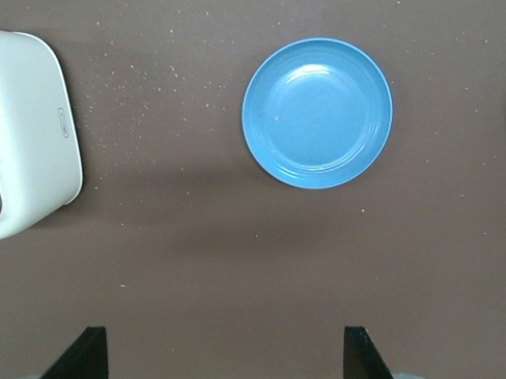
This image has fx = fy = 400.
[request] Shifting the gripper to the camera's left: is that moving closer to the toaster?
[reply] yes
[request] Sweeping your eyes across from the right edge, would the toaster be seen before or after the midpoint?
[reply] after
